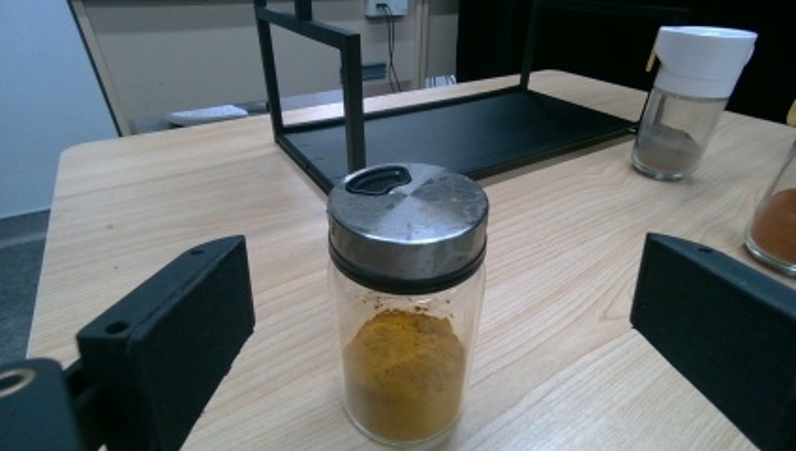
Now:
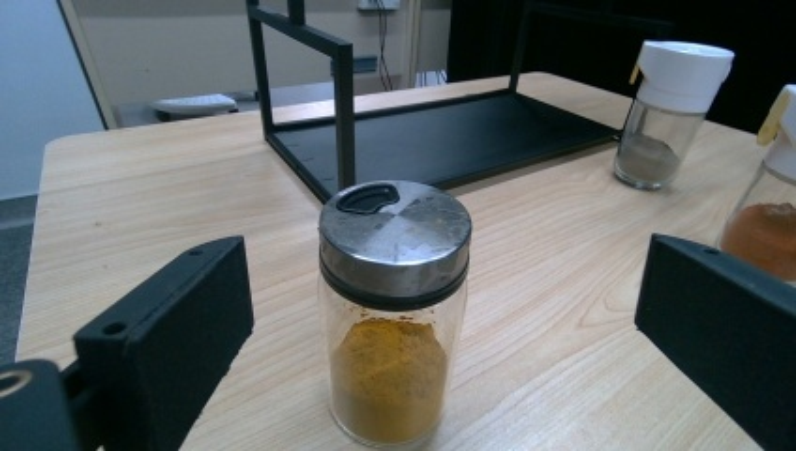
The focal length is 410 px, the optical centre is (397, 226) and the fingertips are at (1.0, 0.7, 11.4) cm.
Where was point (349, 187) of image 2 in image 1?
[358, 171]
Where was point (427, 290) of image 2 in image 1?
[443, 271]
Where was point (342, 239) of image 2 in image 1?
[352, 219]
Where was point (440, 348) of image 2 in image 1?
[457, 341]
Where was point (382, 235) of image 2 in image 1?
[393, 215]
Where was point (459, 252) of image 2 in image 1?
[475, 231]
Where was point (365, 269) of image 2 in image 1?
[376, 249]
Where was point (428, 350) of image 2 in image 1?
[446, 343]
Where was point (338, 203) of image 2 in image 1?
[348, 185]
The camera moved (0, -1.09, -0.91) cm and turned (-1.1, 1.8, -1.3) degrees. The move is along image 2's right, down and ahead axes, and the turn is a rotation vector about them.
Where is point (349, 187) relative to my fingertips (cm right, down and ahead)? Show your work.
Match in image 1: (358, 171)
Lens distortion: small
Corrected for the turn = (358, 171) rotated by (1.1, -1.8, 1.3) degrees = (346, 162)
Disparity in y = 162 - 187 = -25 px
Pixels from centre = 162 - 226 = -64 px
Depth = (focal length * move down - pixels from centre * move ahead) / disparity = (410 * (-1.09) - (-64) * (-0.91)) / (-25) = (-446.9 - 58.24) / (-25) = -505.14 / (-25) = 20.2 cm
Right of the camera = (x - centre x) * depth / focal length = (349 - 397) * 20.2 / 410 = -2.4 cm
Down from the camera = (y - centre y) * depth / focal length = (187 - 226) * 20.2 / 410 = -1.9 cm
Offset = (right, down, depth) - fingertips = (-2.4, -1.9, 20.2) - (1.0, 0.7, 11.4) = (-3.4, -2.6, 8.8) cm
Between the fingers? no
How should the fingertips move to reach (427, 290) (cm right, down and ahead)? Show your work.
Match in image 1: (443, 271)
Lens distortion: small
Corrected for the turn = (443, 271) rotated by (1.1, -1.8, 1.3) degrees = (429, 264)
Disparity in y = 264 - 290 = -26 px
Pixels from centre = 264 - 226 = 38 px
Depth = (focal length * move down - pixels from centre * move ahead) / disparity = (410 * (-1.09) - 38 * (-0.91)) / (-26) = (-446.9 - (-34.58)) / (-26) = -412.32 / (-26) = 15.9 cm
Right of the camera = (x - centre x) * depth / focal length = (427 - 397) * 15.9 / 410 = 1.2 cm
Down from the camera = (y - centre y) * depth / focal length = (290 - 226) * 15.9 / 410 = 2.5 cm
Offset = (right, down, depth) - fingertips = (1.2, 2.5, 15.9) - (1.0, 0.7, 11.4) = (0.2, 1.8, 4.5) cm
Between the fingers? no
